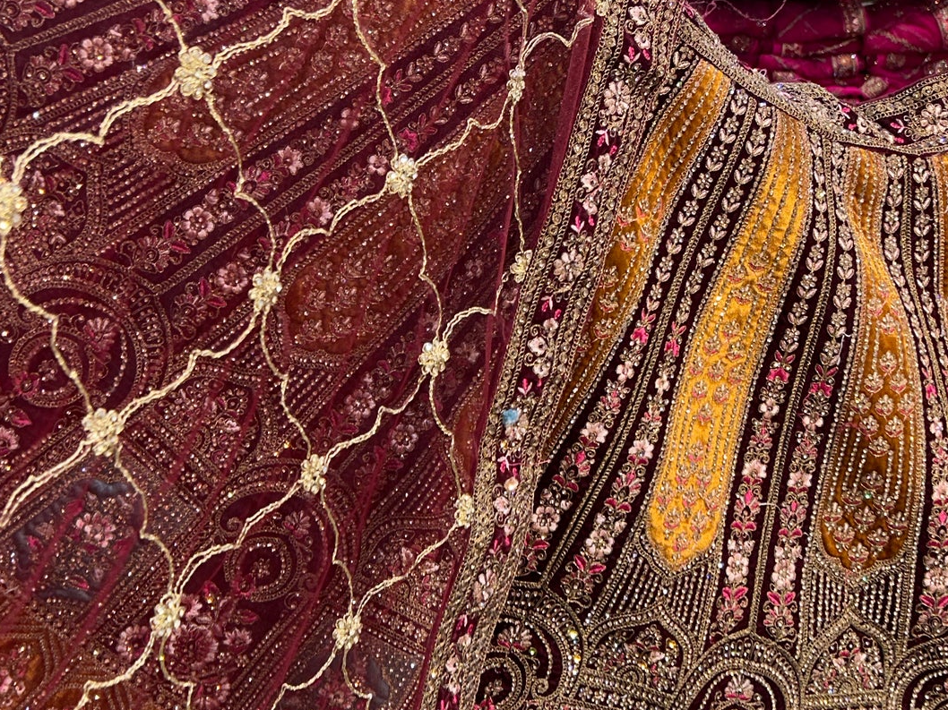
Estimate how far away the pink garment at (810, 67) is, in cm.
194.7
